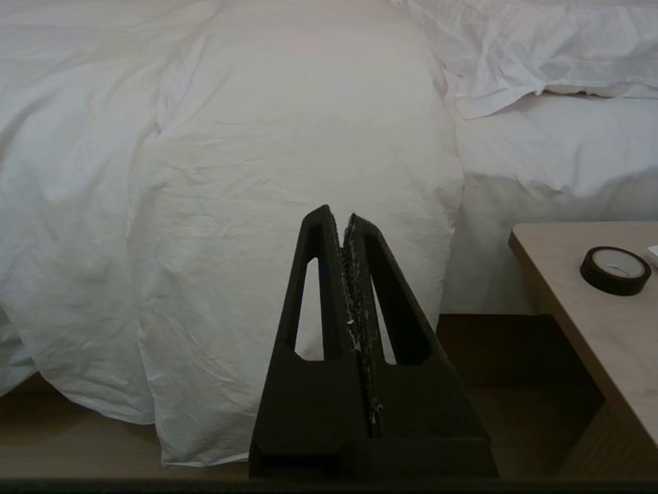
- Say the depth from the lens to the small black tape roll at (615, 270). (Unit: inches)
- 17.1 inches
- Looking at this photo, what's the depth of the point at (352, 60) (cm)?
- 52.0 centimeters
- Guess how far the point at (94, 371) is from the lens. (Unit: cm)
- 56.9 centimeters
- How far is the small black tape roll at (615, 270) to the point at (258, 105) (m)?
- 0.397 meters
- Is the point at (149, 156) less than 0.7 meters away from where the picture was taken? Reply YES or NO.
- YES
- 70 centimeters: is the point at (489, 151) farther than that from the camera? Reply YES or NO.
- NO
